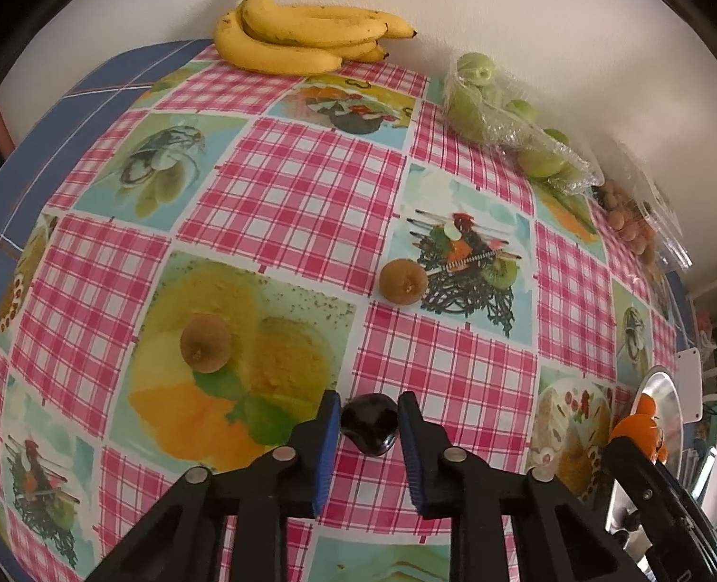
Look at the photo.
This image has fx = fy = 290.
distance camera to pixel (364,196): 0.185 meters
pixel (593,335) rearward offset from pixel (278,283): 0.042 meters
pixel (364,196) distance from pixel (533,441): 0.197 meters
